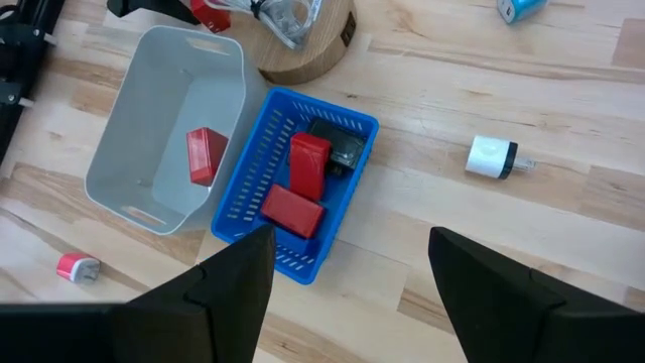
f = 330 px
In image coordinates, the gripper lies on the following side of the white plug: left.
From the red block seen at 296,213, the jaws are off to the right as seen in the photo.
